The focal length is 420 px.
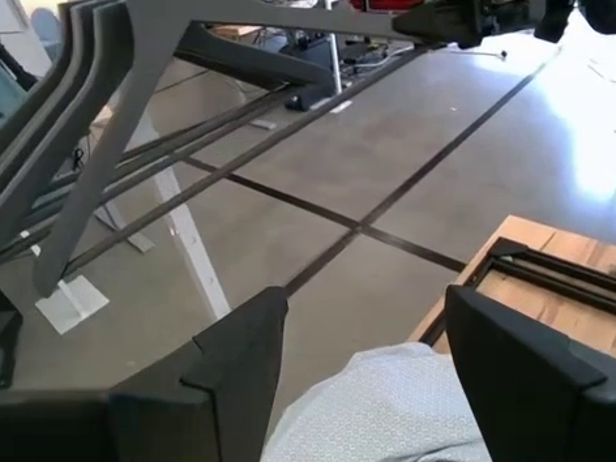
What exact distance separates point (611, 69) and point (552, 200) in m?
1.88

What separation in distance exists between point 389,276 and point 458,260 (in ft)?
1.12

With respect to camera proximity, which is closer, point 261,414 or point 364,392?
point 261,414

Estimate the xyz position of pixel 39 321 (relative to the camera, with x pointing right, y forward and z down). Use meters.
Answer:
(-1.355, 2.193, 0.460)

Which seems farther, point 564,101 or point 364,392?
point 564,101

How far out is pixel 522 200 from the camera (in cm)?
225.4

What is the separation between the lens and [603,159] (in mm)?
2422

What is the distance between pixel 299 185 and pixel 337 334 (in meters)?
1.28

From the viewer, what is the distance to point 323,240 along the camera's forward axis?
2288 millimetres

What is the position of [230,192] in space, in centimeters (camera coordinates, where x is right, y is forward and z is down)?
(-52.0, 289.0, -25.9)

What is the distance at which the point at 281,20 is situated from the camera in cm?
36.9

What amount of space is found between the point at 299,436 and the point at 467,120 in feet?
10.02

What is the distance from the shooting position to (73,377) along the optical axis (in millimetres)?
1851

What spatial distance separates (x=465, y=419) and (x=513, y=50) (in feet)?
15.03

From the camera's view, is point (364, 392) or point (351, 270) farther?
point (351, 270)

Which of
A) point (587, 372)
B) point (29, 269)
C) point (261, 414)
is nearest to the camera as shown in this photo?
point (587, 372)

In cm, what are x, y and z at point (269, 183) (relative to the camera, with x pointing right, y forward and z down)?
(-25.7, 289.6, -32.2)

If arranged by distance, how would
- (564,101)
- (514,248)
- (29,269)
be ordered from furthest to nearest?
(564,101) > (29,269) > (514,248)

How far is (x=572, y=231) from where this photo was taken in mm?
1999

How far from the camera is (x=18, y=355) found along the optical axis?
202.3cm

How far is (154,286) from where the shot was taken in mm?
2247

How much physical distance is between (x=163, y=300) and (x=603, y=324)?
6.293 feet

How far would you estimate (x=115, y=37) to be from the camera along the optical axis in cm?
35.4
